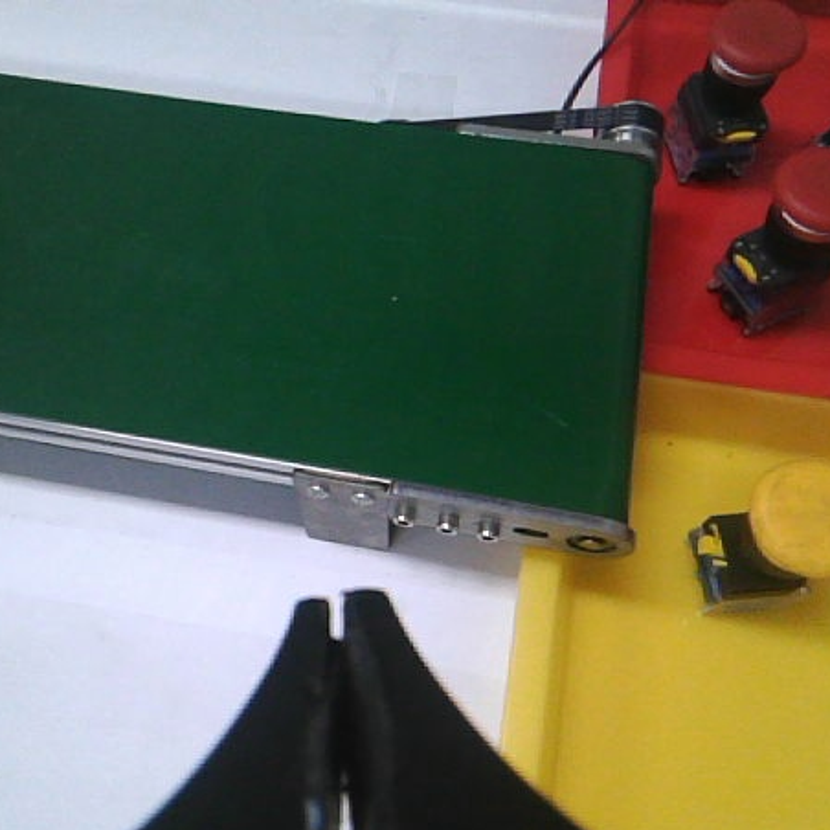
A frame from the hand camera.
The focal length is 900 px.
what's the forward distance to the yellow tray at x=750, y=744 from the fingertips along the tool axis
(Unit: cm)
16.8 centimetres

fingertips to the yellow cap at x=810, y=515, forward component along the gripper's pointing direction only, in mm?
157 millimetres

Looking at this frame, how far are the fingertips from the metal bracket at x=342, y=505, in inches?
8.1 inches

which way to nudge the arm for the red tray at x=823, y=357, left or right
right

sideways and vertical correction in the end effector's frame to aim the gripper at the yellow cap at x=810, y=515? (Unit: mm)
143 millimetres right; 56 millimetres down

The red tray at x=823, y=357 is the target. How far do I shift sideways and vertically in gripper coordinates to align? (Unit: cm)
20.2 centimetres right; 3.9 centimetres down

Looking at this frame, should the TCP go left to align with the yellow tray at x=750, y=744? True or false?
false

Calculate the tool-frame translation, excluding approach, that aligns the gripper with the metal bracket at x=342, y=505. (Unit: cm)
0.1 centimetres left; 7.1 centimetres down

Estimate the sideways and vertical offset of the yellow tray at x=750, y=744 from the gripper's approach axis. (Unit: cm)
14.5 centimetres right; 15.2 centimetres down

